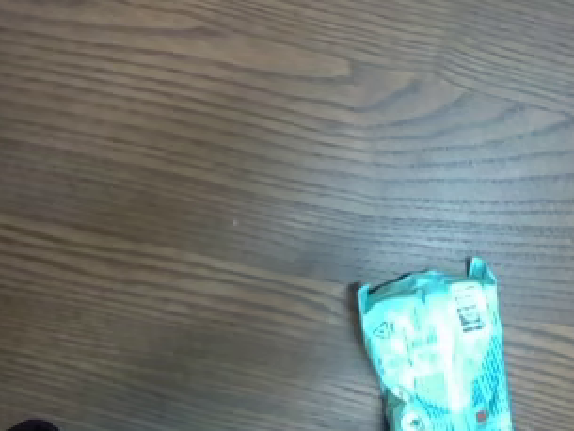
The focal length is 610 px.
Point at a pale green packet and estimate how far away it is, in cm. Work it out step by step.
Pixel: (431, 313)
Edge pixels: (385, 394), (505, 373)
Span in pixels = √((505 − 385)² + (394 − 373)²) = 122 px
Physical span ≈ 6.5 cm
Depth = focal length × physical span / span in pixels = 610 × 6.5 / 122 = 32.5 cm
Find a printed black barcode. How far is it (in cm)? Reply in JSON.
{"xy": [463, 296], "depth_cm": 32.5}
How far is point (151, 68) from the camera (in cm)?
33.0
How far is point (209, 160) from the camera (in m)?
0.333
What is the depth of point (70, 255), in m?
0.327
